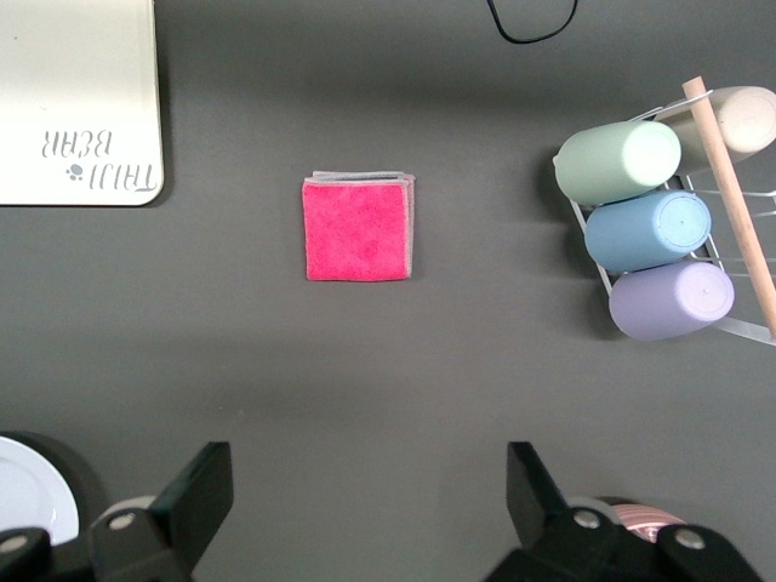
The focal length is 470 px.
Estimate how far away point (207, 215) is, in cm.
54.6
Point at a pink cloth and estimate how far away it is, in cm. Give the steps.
Pixel: (357, 212)
Edges: (304, 226), (412, 226)
Size in pixels = 412 - 304 = 108 px
Actual size ≈ 12.2 cm
Distance from the camera = focal length * actual size / size in pixels = 470 * 12.2 / 108 = 53.1 cm
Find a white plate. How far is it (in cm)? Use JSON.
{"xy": [36, 496], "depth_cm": 58.1}
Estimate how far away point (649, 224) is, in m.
0.397
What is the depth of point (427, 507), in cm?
59.5
